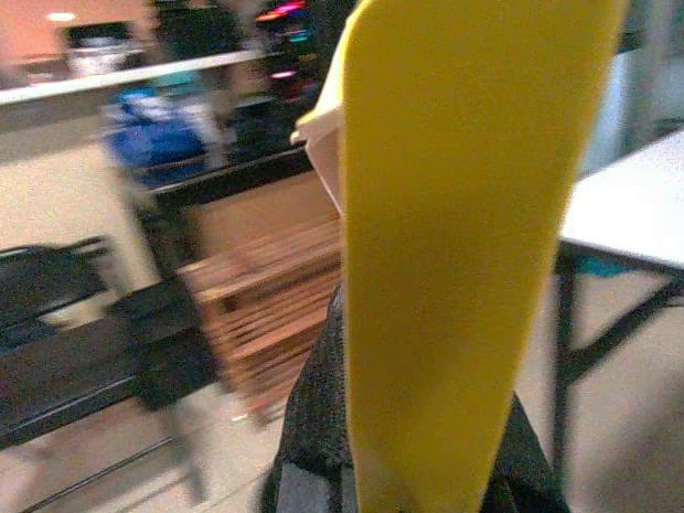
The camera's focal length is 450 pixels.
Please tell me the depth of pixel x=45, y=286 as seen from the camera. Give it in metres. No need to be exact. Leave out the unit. 0.87
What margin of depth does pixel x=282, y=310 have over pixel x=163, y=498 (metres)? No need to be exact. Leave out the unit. 0.20
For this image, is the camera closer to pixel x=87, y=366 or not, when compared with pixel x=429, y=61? no
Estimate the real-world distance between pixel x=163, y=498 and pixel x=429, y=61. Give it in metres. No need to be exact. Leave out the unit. 1.20
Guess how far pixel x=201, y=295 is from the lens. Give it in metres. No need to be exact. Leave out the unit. 1.05
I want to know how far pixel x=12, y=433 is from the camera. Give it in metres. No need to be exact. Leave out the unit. 0.85
